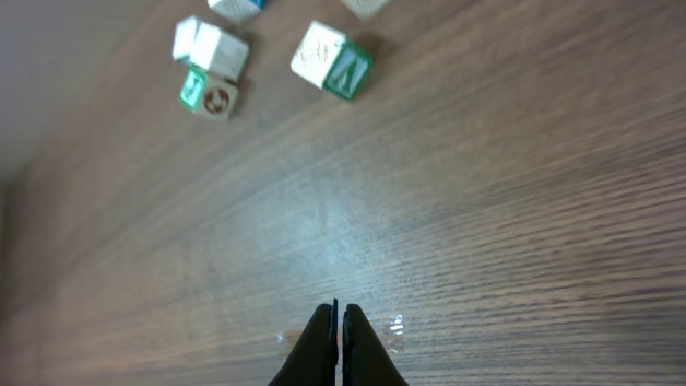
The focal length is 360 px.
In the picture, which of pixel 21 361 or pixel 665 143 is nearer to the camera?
pixel 665 143

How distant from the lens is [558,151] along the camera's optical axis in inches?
5.86

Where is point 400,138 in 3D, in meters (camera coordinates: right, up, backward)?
(0.031, 0.030, -0.194)

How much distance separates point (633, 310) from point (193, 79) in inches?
11.53

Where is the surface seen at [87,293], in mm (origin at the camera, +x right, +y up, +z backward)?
(-296, -117, -405)

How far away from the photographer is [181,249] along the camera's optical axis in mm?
303

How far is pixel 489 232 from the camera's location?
6.34 inches

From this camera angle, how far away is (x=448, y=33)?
0.18 metres

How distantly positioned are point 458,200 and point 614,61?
8.3 centimetres

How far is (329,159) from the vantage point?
22.1cm

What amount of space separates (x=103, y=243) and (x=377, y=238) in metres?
0.36

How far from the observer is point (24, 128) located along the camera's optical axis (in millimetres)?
558

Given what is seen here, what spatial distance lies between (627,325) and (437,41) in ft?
0.50

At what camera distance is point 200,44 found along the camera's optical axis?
10.66 inches

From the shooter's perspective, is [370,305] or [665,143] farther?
[370,305]

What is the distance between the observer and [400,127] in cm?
19.4

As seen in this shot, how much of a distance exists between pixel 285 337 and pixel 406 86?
168 millimetres

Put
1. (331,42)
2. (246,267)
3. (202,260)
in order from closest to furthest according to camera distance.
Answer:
(331,42)
(246,267)
(202,260)

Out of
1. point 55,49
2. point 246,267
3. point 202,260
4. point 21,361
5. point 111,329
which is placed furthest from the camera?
point 21,361

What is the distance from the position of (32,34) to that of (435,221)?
0.51 metres

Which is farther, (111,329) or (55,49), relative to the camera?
(55,49)

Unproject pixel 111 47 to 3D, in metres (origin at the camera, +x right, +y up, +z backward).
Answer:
(-0.296, 0.186, -0.445)

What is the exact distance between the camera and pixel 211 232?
0.28 m
